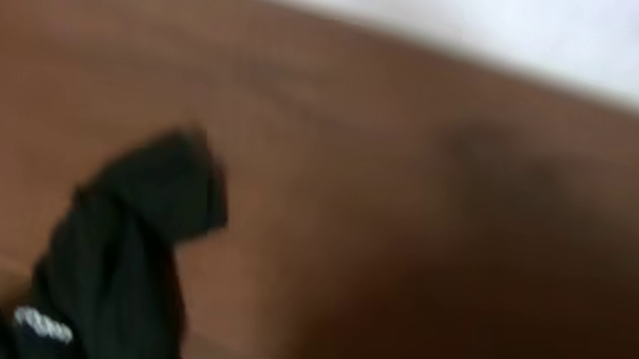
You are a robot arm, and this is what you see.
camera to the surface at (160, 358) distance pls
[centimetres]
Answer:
The camera is 45.8 cm from the surface at (160, 358).
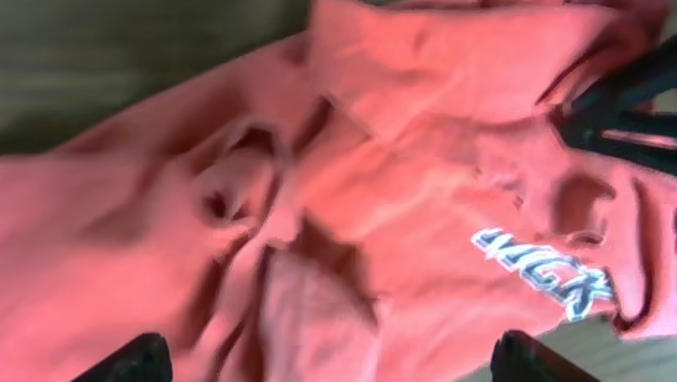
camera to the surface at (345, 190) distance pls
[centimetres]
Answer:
The camera is 23.3 cm from the surface at (345, 190).
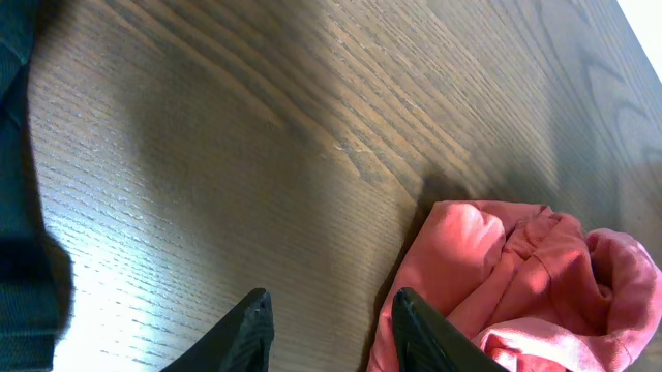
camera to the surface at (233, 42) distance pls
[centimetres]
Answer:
The camera is 18.6 cm from the surface at (233, 42).
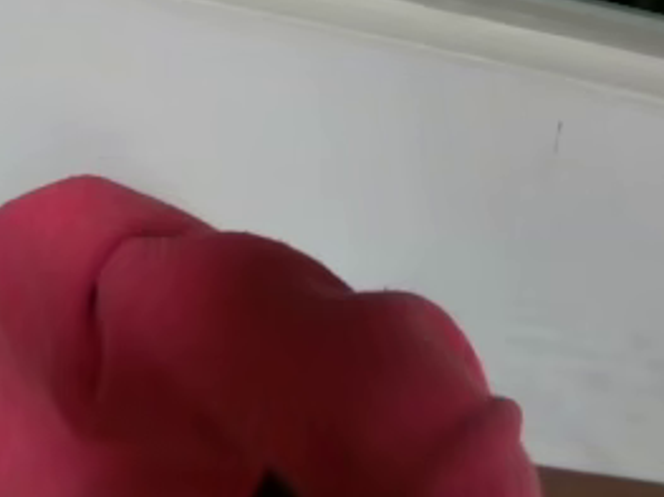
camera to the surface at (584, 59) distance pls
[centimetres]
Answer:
The camera is 43.3 cm from the surface at (584, 59).
